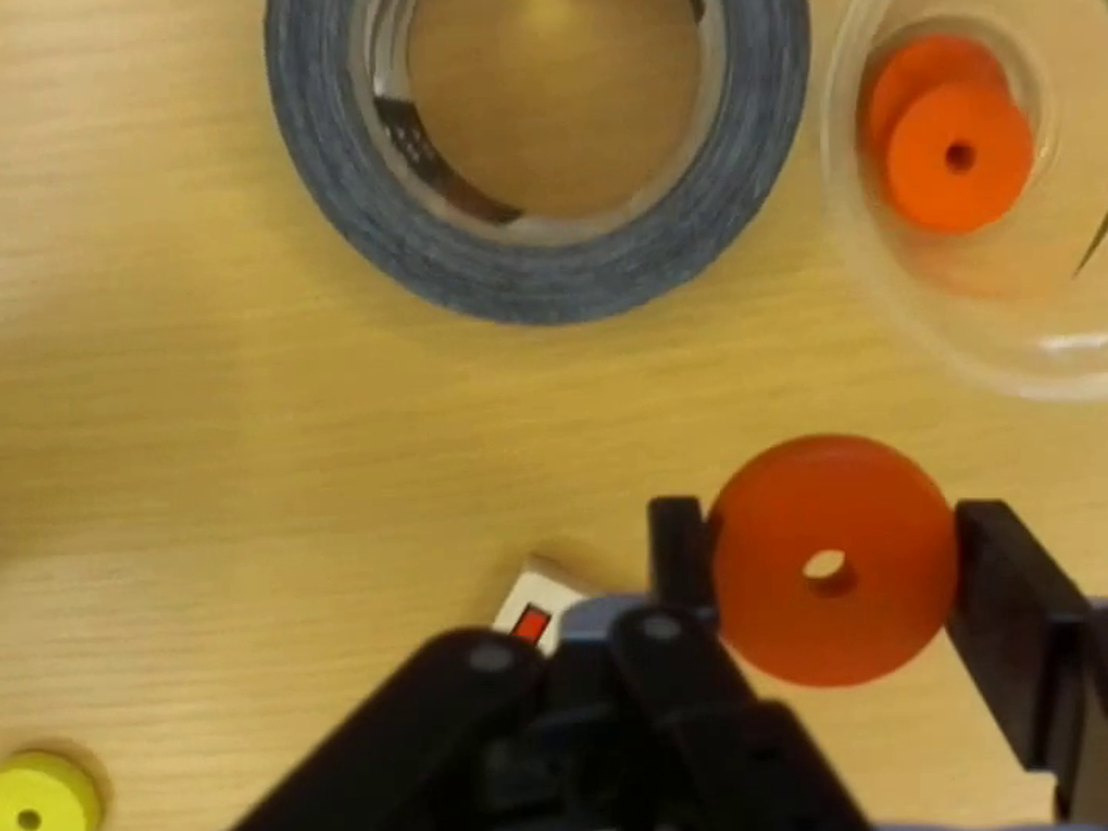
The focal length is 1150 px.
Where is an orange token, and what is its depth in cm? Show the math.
Position in the image: (831, 517)
Edge pixels: (822, 437), (847, 685)
Span in the image = √((847 - 822)² + (685 - 437)²) = 249 px
Physical span ≈ 3.6 cm
Depth = focal length × physical span / span in the image = 1150 × 3.6 / 249 = 16.6 cm
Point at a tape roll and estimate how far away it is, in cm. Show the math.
Position in the image: (498, 263)
Edge pixels: (271, 86), (805, 86)
Span in the image = 805 - 271 = 534 px
Physical span ≈ 11.9 cm
Depth = focal length × physical span / span in the image = 1150 × 11.9 / 534 = 25.6 cm
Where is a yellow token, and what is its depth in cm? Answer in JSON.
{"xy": [38, 811], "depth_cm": 34.9}
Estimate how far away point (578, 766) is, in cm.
11.8
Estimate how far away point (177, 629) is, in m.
0.344
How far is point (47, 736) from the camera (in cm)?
35.3
